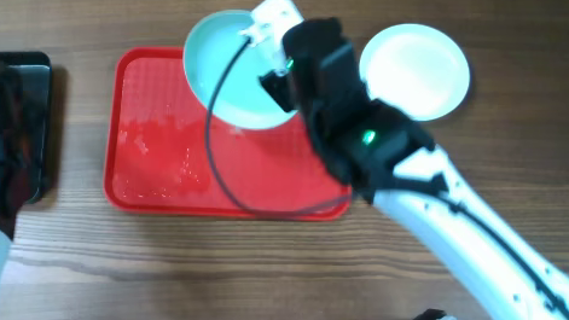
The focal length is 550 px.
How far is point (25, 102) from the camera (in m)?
0.64
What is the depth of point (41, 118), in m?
0.65
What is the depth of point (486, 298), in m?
0.45
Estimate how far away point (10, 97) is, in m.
0.53
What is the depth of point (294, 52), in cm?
50.7
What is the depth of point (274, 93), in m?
0.66
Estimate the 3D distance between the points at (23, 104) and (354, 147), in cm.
37.6
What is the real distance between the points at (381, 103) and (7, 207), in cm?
36.5
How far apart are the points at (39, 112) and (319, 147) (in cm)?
32.9
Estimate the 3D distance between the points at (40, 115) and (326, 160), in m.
0.34
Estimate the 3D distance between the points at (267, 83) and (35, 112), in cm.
27.3
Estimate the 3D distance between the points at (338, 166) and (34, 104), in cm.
35.6
